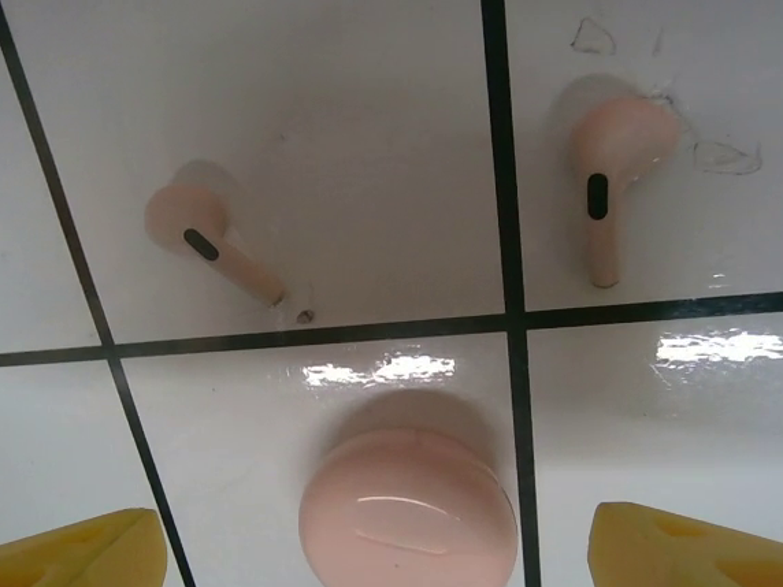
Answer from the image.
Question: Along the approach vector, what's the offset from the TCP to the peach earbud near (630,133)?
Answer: 2.7 centimeters

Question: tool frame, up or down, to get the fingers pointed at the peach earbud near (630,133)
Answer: Up

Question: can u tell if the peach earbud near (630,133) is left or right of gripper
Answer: Right

